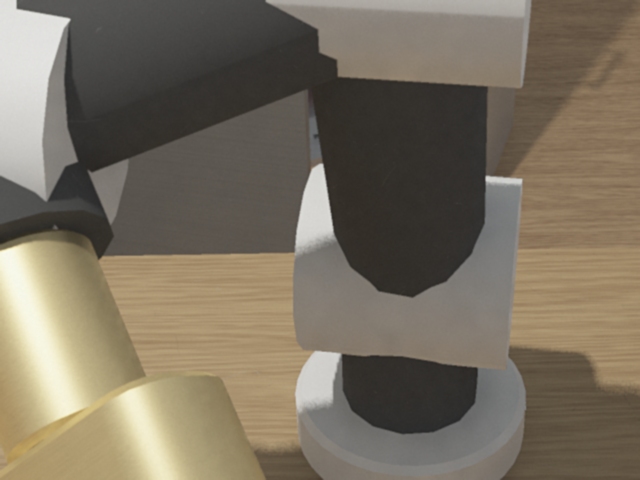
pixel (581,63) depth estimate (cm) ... 255.7
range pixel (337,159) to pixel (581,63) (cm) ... 205.3
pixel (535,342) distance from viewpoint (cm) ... 85.1
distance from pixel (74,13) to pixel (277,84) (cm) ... 8.2
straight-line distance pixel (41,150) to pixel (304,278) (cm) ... 22.6
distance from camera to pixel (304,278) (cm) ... 67.5
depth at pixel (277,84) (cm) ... 50.8
